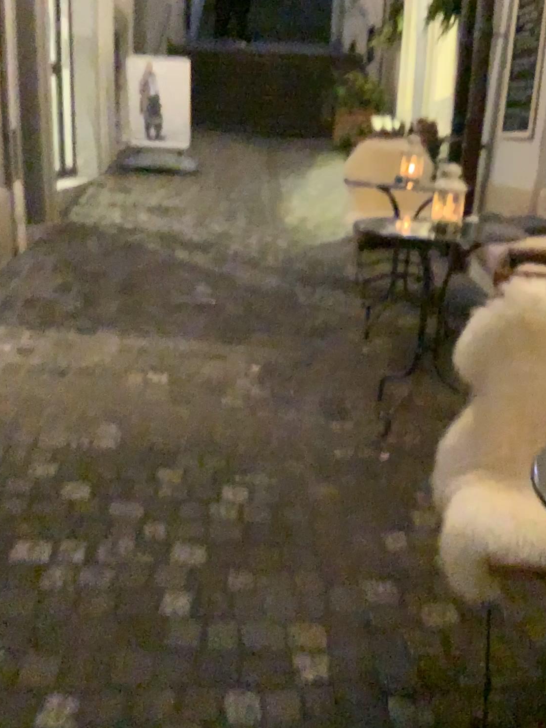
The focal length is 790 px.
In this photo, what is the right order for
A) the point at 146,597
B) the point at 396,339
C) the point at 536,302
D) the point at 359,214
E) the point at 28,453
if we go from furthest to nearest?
1. the point at 359,214
2. the point at 396,339
3. the point at 28,453
4. the point at 146,597
5. the point at 536,302

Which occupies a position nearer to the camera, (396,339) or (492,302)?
(492,302)

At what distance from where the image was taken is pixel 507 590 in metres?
1.87

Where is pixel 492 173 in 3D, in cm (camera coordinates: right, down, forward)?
(137, -119, 486)

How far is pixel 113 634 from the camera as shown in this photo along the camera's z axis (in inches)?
72.2

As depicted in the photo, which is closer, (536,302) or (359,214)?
(536,302)

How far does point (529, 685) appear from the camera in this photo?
5.71 feet

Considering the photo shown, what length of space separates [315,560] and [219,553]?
26 cm

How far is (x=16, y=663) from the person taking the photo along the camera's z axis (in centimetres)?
172

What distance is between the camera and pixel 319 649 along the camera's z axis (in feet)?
6.04

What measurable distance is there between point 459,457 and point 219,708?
74 centimetres

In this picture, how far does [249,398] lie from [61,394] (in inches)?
27.9

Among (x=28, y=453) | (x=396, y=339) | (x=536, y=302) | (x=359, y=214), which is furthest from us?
(x=359, y=214)

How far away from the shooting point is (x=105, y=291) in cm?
422

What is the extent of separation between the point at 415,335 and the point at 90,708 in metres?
1.78

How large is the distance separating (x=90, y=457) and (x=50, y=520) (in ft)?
1.19

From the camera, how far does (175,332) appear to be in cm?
372

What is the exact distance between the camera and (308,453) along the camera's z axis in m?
2.72

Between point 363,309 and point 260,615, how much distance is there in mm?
2485

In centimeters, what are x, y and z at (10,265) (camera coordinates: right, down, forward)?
(-147, -55, 446)

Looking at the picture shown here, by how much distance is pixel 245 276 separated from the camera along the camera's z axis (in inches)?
184

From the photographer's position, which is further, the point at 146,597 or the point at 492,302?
the point at 146,597

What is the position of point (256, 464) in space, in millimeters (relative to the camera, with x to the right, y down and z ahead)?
(-54, 335, 2631)
